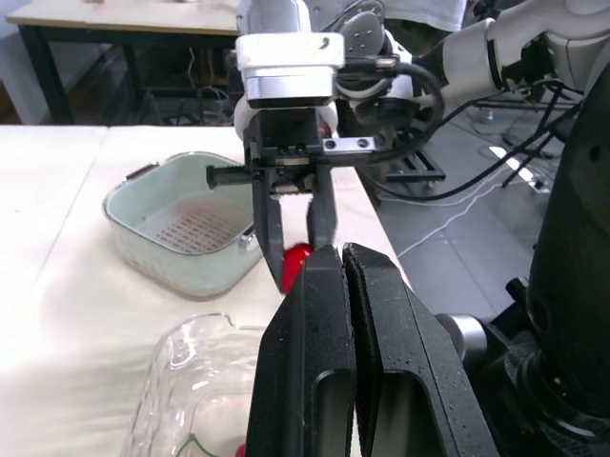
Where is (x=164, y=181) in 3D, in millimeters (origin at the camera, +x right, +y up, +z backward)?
(-165, 54, -434)

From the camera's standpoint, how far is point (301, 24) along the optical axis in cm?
19.6

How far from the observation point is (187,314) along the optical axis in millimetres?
360

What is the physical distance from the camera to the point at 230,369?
0.32 meters

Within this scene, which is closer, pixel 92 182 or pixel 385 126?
pixel 385 126

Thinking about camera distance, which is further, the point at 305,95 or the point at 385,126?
the point at 385,126

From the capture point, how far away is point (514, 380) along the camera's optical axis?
41.0cm

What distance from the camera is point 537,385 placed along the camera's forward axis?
0.38m

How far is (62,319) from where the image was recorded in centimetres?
34.5

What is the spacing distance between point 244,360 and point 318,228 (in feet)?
0.57

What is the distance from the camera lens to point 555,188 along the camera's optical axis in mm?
308

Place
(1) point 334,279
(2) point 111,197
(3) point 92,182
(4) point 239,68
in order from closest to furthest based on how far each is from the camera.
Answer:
(1) point 334,279, (4) point 239,68, (2) point 111,197, (3) point 92,182

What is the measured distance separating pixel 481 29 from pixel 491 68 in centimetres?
3.4

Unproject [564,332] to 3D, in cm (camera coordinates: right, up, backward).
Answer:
(22.2, -9.0, -32.0)

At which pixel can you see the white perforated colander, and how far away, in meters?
(191,227), 0.433 meters

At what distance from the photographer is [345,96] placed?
336 millimetres

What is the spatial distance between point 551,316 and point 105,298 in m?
0.42
